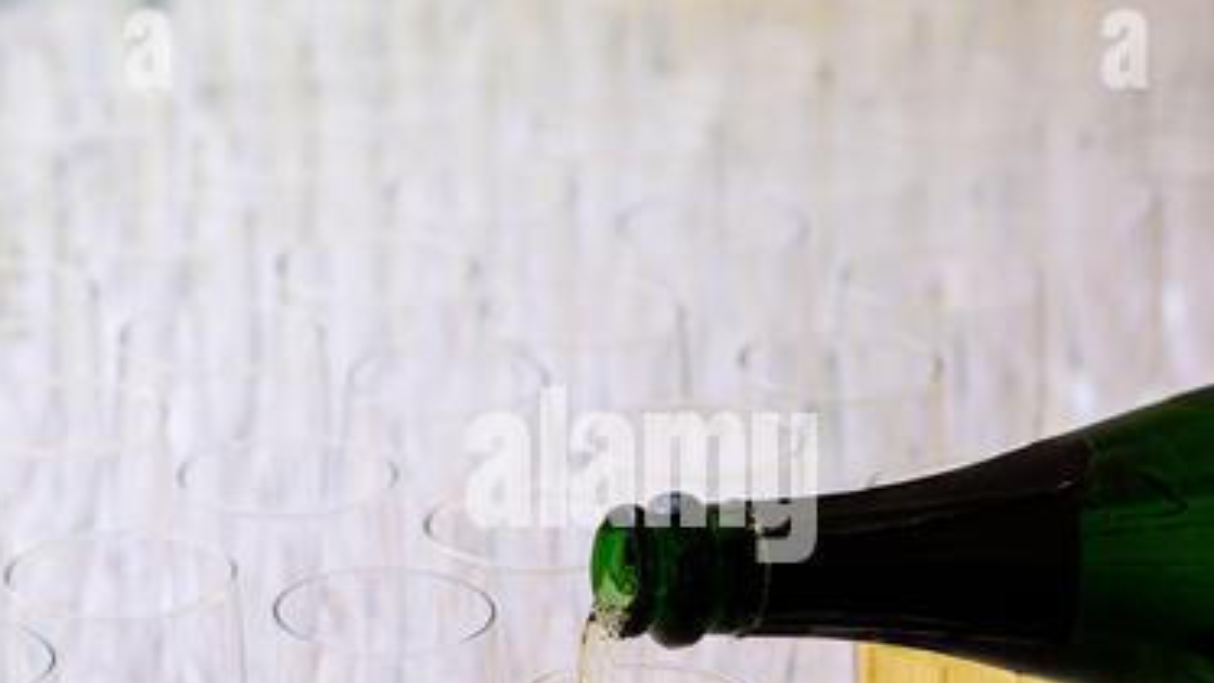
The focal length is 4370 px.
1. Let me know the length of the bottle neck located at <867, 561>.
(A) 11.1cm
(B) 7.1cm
A
